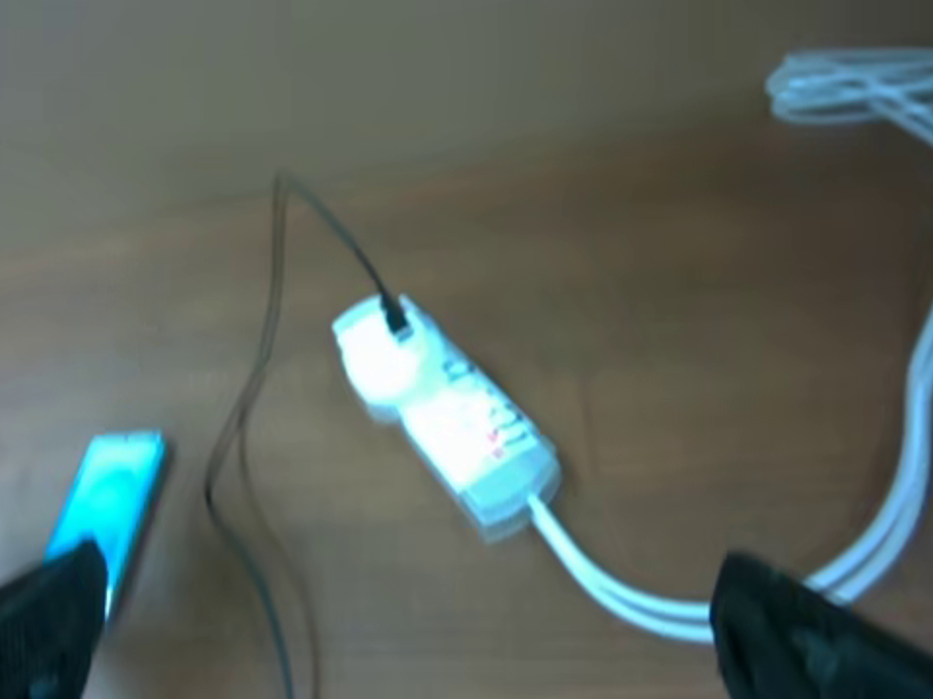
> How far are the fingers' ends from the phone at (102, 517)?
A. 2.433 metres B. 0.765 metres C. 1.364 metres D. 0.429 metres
D
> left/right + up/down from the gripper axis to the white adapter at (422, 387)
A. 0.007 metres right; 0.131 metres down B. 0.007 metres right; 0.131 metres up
A
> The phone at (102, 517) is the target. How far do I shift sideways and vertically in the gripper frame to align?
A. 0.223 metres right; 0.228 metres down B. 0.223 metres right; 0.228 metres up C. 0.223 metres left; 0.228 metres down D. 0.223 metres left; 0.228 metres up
C
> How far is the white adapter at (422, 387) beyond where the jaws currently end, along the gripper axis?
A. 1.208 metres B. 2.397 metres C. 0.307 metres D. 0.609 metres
C
